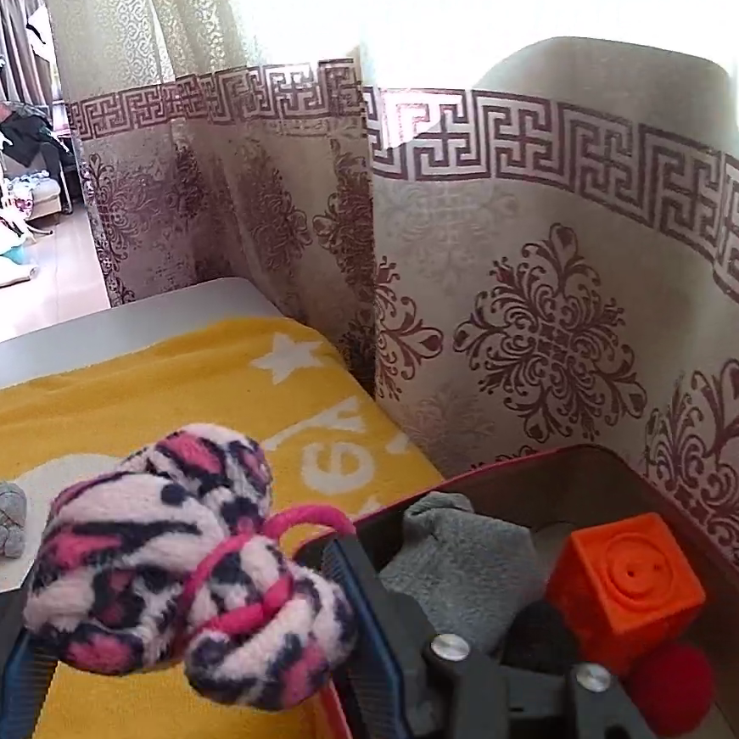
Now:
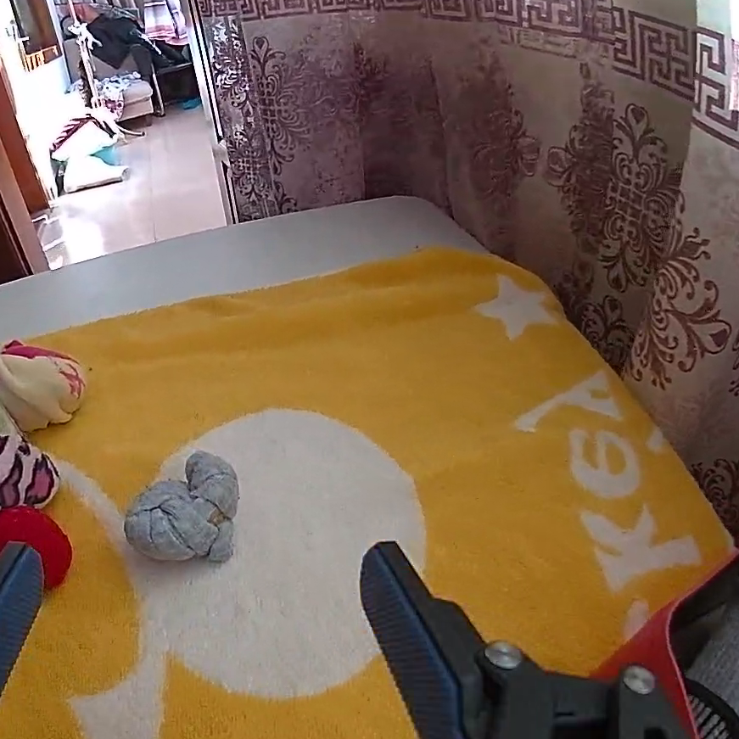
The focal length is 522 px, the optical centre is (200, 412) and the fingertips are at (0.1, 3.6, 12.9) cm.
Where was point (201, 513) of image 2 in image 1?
out of view
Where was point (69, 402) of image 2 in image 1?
out of view
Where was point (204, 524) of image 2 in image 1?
out of view
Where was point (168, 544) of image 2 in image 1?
out of view
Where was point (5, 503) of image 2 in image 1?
out of view
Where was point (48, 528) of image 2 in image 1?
out of view
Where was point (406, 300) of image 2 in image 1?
[196, 363]
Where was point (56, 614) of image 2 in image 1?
out of view
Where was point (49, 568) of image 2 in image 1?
out of view
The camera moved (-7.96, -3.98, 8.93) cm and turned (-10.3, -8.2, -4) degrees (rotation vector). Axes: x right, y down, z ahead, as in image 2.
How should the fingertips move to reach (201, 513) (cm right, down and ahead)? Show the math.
Same point in image 1: out of view, so can't triangulate
Estimated depth ≈ 20.9 cm
Right of the camera = (x - centre x) × depth / focal length = (201 - 200) × 20.9 / 522 = 0.0 cm
Down from the camera = (y - centre y) × depth / focal length = (513 - 412) × 20.9 / 522 = 4.0 cm
Offset = (right, down, depth) - fingertips = (0.0, 4.0, 20.9) - (0.1, 3.6, 12.9) = (-0.1, 0.4, 8.0) cm
Between the fingers? no
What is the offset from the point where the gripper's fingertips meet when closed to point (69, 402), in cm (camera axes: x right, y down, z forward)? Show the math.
Same point in image 1: out of view, so can't triangulate
Estimated depth ≈ 30.1 cm
Right of the camera = (x - centre x) × depth / focal length = (69 - 200) × 30.1 / 522 = -7.6 cm
Down from the camera = (y - centre y) × depth / focal length = (402 - 412) × 30.1 / 522 = -0.6 cm
Offset = (right, down, depth) - fingertips = (-7.6, -0.6, 30.1) - (0.1, 3.6, 12.9) = (-7.7, -4.2, 17.2) cm
Between the fingers? no
